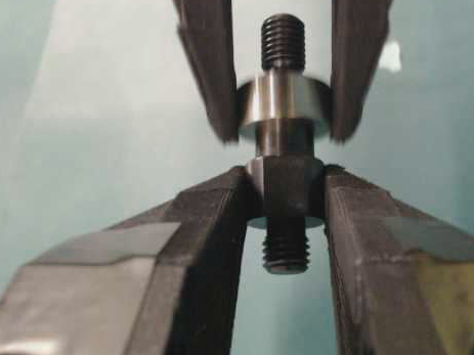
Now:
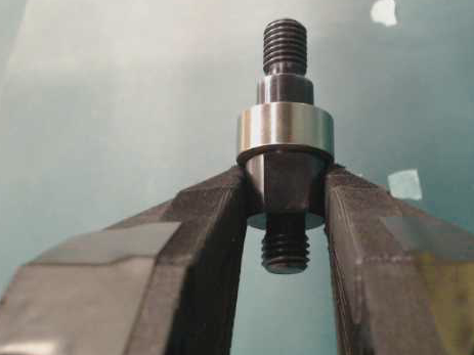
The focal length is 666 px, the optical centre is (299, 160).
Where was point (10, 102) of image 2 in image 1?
[27, 149]
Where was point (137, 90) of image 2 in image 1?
[151, 137]
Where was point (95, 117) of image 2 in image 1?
[111, 163]
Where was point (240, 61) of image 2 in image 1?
hidden
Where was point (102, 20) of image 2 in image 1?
[117, 69]
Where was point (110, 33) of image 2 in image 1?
[124, 81]
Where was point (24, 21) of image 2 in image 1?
[40, 70]
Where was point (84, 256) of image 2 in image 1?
on the gripper
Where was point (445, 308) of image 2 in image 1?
on the gripper
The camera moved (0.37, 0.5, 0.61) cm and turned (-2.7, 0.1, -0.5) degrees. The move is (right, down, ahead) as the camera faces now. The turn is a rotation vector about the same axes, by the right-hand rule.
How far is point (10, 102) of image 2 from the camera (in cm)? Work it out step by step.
Match in image 1: (27, 149)
Lens distortion: small
Without the rotation = (27, 149) rotated by (2.7, -0.1, 0.5) degrees = (25, 115)
Parallax in x = 25 - 10 = 15 px
Pixels from centre = 25 - 299 = -274 px
Depth = (focal length * move right - pixels from centre * move ahead) / parallax = (666 * 0.37 - (-274) * 0.61) / 15 = (246.42 - (-167.14)) / 15 = 413.56 / 15 = 27.6 cm
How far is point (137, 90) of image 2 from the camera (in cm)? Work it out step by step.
Match in image 1: (151, 137)
Lens distortion: small
Without the rotation = (151, 137) rotated by (2.7, -0.1, 0.5) degrees = (150, 104)
Parallax in y = 104 - 90 = 14 px
Pixels from centre = 104 - 160 = -56 px
Depth = (focal length * move down - pixels from centre * move ahead) / parallax = (666 * 0.5 - (-56) * 0.61) / 14 = (333 - (-34.16)) / 14 = 367.16 / 14 = 26.2 cm
